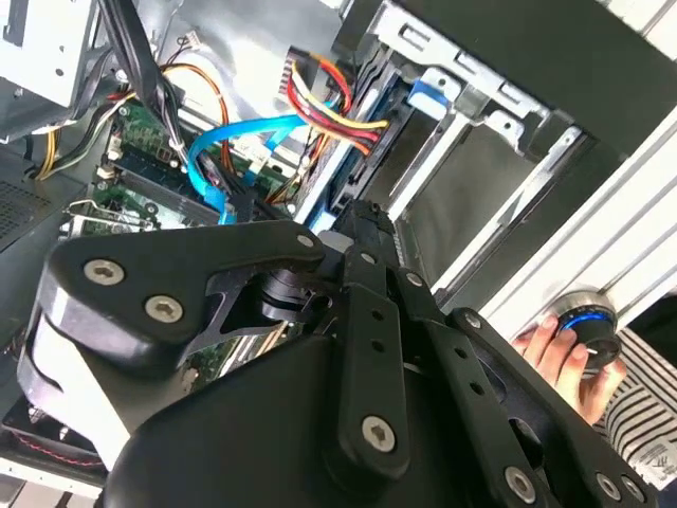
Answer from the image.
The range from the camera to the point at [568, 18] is 149 mm.
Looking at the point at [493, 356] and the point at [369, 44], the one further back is the point at [369, 44].
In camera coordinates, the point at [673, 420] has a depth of 651 mm.
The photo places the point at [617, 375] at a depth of 425 mm.
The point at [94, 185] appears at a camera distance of 361 mm.
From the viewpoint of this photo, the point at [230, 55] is 317 mm away.
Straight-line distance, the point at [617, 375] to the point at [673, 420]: 359 mm.
